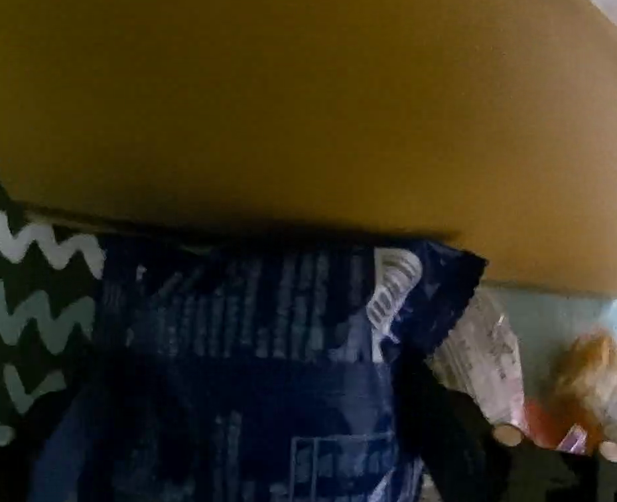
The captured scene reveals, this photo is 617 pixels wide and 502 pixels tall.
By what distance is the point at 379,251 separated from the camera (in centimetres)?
10.1

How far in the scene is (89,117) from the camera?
6.0cm

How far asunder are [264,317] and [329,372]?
0.020m

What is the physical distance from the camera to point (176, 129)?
0.065 meters

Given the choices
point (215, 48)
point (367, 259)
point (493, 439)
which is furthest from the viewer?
point (367, 259)

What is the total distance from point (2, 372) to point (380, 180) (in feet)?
0.392

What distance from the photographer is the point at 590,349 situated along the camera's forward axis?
162 mm

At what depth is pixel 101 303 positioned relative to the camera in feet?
0.361

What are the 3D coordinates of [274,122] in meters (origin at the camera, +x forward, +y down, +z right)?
(0.063, -0.020, -0.005)

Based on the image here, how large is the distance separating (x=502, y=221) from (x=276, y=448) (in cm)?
7.7

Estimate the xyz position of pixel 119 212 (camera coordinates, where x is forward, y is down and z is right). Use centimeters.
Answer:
(10.2, -1.1, -5.1)

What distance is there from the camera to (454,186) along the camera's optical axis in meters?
0.081

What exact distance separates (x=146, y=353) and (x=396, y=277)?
0.065 meters

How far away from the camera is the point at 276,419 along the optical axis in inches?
3.29

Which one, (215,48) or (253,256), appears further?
(253,256)

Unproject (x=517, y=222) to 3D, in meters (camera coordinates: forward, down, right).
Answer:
(0.097, -0.007, 0.055)

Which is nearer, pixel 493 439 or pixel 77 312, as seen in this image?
pixel 493 439

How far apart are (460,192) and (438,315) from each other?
0.124 ft

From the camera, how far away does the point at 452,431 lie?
8.2 centimetres

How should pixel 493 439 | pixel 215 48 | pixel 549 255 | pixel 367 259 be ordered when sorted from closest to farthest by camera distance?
pixel 215 48, pixel 493 439, pixel 367 259, pixel 549 255

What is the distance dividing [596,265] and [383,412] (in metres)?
0.113

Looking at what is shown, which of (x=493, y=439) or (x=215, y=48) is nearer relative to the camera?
(x=215, y=48)

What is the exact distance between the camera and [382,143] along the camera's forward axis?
0.067 meters
